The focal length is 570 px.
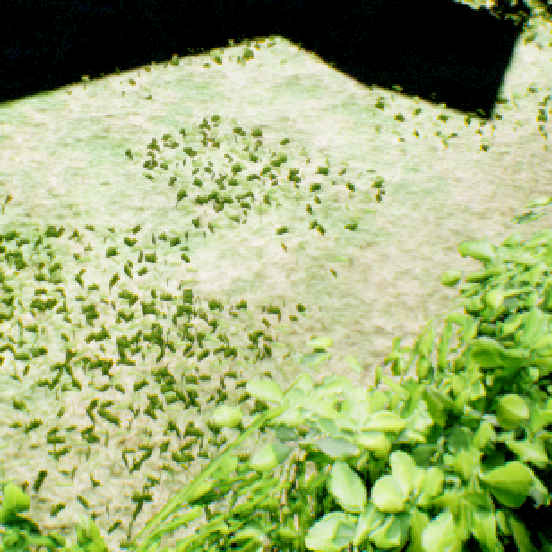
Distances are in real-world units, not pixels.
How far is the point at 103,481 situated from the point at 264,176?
3.07 meters

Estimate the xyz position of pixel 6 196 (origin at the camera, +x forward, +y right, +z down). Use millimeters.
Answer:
(4664, -2357, -681)

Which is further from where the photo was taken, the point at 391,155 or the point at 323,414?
the point at 391,155

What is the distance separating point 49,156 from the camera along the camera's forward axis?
510cm

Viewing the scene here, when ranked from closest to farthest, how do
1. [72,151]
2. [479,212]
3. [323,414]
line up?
[323,414] → [72,151] → [479,212]

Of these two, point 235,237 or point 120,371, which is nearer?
point 120,371

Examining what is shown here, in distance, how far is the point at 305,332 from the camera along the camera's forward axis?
14.3 ft

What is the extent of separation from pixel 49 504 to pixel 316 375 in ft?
6.04

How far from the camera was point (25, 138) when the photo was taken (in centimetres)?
521

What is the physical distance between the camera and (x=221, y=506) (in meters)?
3.44

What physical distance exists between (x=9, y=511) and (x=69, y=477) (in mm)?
2233

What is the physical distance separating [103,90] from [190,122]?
1.12 m

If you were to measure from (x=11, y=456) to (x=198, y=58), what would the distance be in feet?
17.0

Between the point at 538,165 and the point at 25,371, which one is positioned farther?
the point at 538,165

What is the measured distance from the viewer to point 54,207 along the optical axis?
4694mm

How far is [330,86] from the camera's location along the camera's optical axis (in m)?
6.85

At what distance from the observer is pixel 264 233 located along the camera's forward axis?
4.95m

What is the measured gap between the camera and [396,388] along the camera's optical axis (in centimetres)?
178

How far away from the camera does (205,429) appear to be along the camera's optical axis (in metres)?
3.71

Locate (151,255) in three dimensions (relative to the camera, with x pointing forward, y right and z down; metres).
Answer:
(4.45, -0.99, -0.17)

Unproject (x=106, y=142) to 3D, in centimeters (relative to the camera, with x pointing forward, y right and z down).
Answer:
(539, -169, -132)

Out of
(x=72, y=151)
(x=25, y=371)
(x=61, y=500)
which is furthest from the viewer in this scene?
(x=72, y=151)

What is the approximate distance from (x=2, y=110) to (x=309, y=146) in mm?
3234
